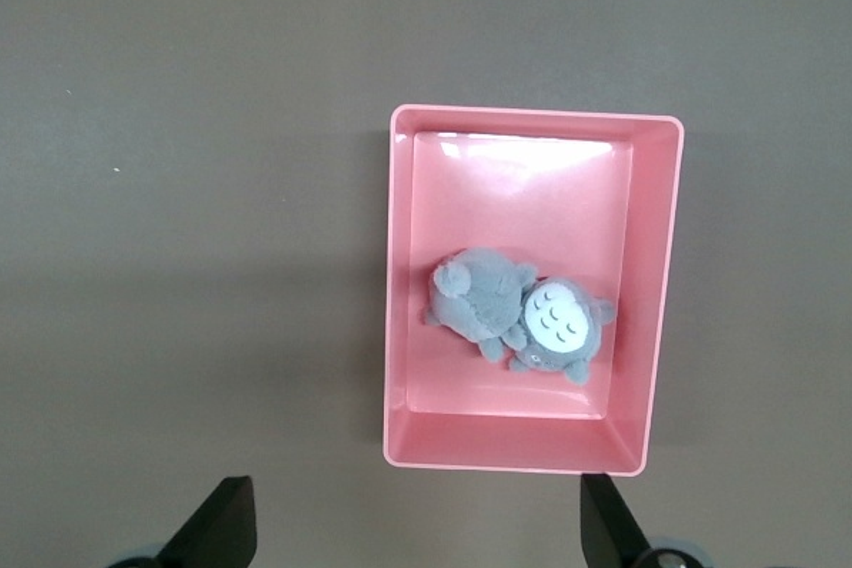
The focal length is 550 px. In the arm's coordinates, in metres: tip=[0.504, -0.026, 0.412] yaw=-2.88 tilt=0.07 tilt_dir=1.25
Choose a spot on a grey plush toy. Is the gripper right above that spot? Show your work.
Grey plush toy: pixel (477, 287)
Going straight down, the gripper lands at: (451, 288)
Offset right in the picture ≈ 0.023 m
Offset up in the picture ≈ -0.003 m
Picture right, in the arm's axes = (cos(yaw), sin(yaw)) = (cos(-2.88), sin(-2.88)) = (-0.966, -0.259)
Picture up, in the arm's axes = (-sin(yaw), cos(yaw)) = (0.259, -0.966)
Move = offset right · picture right + offset up · picture up = 0.023 · (-0.966, -0.259) + (-0.003) · (0.259, -0.966) = (-0.023, -0.003) m
Target = tip + move = (0.504, -0.026) + (-0.023, -0.003) = (0.481, -0.029) m
Distance to move = √((-0.023)² + (-0.003)²) = 0.023 m
Lined up (within 0.02 m)? 0.023 ≥ 0.02, so no
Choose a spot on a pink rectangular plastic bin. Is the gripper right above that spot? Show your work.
Pink rectangular plastic bin: pixel (570, 191)
Going straight down, the gripper lands at: (451, 288)
Offset right in the picture ≈ 0.117 m
Offset up in the picture ≈ 0.081 m
Picture right, in the arm's axes = (cos(yaw), sin(yaw)) = (cos(-2.88), sin(-2.88)) = (-0.966, -0.259)
Picture up, in the arm's axes = (-sin(yaw), cos(yaw)) = (0.259, -0.966)
Move = offset right · picture right + offset up · picture up = 0.117 · (-0.966, -0.259) + 0.081 · (0.259, -0.966) = (-0.092, -0.109) m
Target = tip + move = (0.504, -0.026) + (-0.092, -0.109) = (0.412, -0.135) m
Distance to move = √((-0.092)² + (-0.109)²) = 0.143 m
Lined up (within 0.02 m)? 0.143 ≥ 0.02, so no
